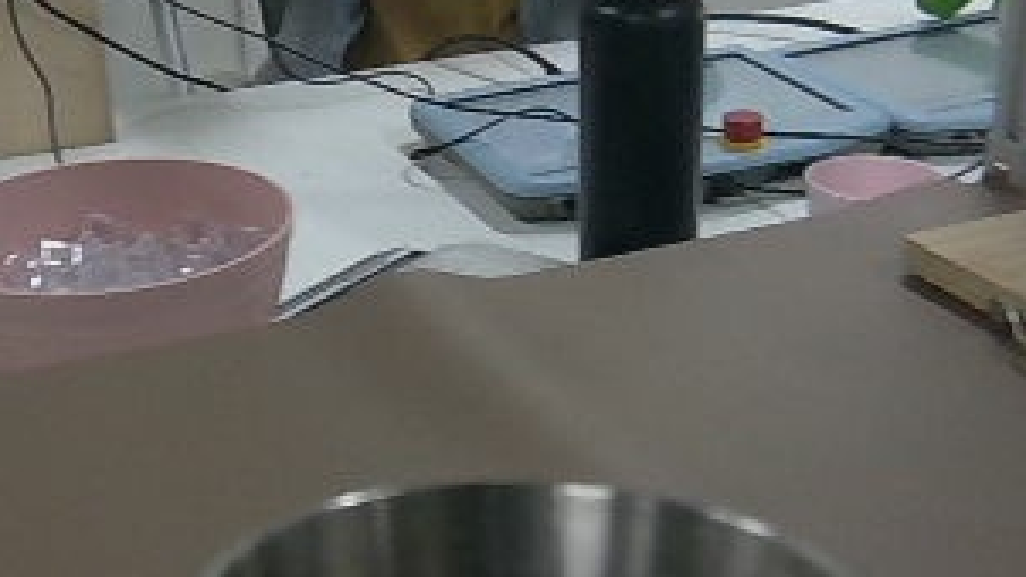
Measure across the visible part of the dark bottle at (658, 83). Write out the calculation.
Real size ≈ 6.5 cm
Endpoints: (582, 83), (701, 83)
Size in pixels = 701 - 582 = 119 px
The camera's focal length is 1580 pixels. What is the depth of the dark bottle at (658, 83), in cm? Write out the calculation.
Depth = focal length * real size / size in pixels = 1580 * 6.5 / 119 = 86.3 cm
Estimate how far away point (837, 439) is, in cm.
57.1
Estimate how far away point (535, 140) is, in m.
1.110
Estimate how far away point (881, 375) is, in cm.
61.5
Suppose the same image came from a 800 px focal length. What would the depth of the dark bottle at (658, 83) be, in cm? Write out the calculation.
Depth = focal length * real size / size in pixels = 800 * 6.5 / 119 = 43.7 cm
